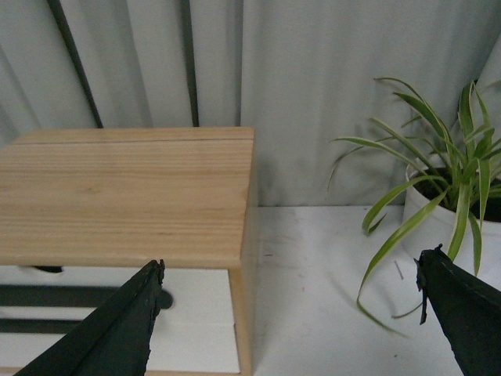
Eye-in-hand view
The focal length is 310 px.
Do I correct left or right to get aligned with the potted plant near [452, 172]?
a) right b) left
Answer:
a) right
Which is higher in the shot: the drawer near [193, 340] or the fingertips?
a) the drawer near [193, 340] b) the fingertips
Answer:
b) the fingertips
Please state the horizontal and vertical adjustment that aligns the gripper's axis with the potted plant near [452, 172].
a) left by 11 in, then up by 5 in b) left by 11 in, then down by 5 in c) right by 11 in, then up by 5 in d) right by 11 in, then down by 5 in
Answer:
d) right by 11 in, then down by 5 in
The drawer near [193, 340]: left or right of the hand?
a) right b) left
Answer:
b) left
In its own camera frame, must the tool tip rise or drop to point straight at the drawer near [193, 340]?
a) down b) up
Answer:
a) down
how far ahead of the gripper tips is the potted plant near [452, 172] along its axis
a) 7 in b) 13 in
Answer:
b) 13 in
